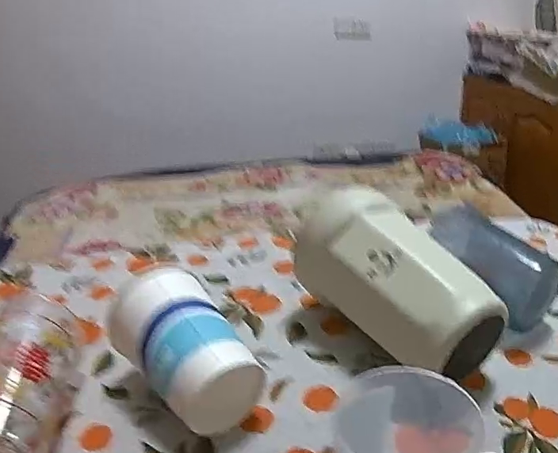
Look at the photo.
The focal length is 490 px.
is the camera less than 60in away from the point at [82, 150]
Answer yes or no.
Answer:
no
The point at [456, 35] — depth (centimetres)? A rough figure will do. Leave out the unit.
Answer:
220
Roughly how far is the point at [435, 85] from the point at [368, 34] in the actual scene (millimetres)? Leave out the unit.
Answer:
441
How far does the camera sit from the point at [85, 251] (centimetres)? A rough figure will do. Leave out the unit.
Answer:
102
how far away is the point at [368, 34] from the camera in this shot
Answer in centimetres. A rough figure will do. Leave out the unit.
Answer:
214
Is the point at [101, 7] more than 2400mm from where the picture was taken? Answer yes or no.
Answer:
no
